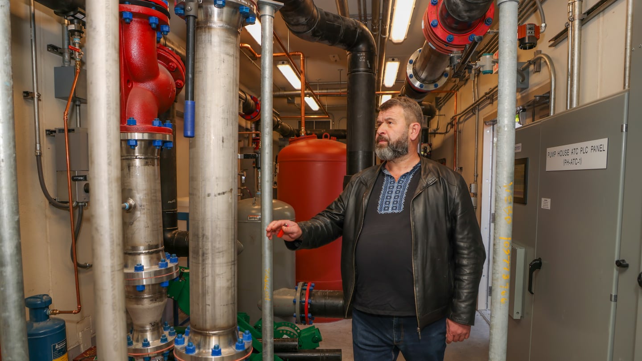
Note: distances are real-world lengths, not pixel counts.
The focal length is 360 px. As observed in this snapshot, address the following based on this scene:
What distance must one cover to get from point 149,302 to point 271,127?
956 millimetres

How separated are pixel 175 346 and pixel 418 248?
40.3 inches

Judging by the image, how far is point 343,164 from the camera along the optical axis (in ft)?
12.5

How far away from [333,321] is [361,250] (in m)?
2.33

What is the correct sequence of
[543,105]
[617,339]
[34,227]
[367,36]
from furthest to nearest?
[367,36] > [543,105] > [34,227] > [617,339]

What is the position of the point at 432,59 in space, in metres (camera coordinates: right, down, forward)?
(0.78, -0.85, 2.50)

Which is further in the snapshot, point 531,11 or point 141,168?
point 531,11

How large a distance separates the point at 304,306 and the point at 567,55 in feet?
7.03

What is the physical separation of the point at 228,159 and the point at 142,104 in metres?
0.48

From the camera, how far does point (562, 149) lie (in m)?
1.68

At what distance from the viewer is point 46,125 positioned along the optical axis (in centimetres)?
213

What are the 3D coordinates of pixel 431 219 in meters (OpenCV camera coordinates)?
(0.44, 0.16, 1.44)

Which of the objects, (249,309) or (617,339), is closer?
(617,339)

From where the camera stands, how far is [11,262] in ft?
2.71

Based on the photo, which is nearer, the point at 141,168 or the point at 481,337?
the point at 141,168

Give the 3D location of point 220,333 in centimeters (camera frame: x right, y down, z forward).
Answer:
(-38, 57, 134)

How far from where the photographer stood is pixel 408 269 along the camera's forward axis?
1.43m

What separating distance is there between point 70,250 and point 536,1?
3.27 meters

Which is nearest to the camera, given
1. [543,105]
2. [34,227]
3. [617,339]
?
[617,339]

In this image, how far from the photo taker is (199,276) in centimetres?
131

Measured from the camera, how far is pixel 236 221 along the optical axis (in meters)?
1.40

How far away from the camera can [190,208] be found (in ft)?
4.38

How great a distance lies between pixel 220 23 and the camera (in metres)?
1.27
